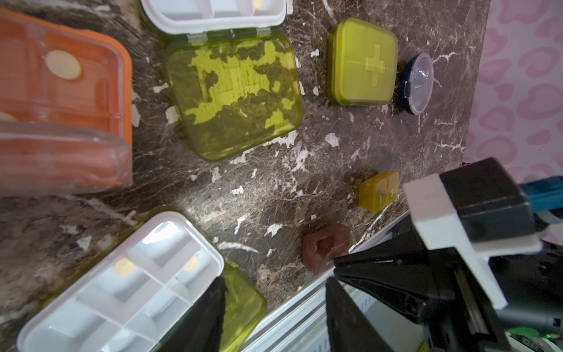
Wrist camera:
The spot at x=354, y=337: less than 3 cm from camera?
nope
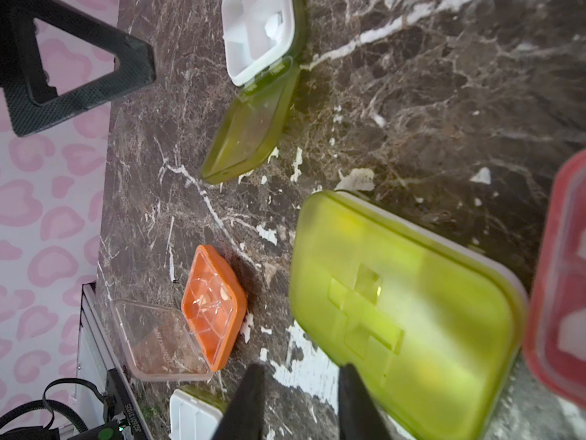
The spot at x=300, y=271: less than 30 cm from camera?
yep
